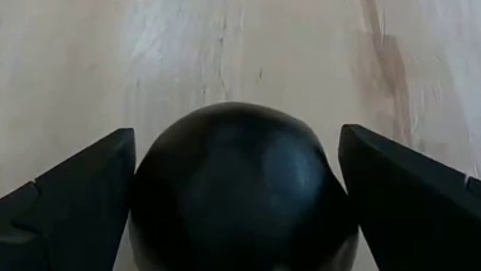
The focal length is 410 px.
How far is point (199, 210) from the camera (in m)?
0.087
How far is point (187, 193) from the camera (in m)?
0.089
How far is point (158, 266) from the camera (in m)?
0.089
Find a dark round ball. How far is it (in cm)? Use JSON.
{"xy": [244, 222], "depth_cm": 8.5}
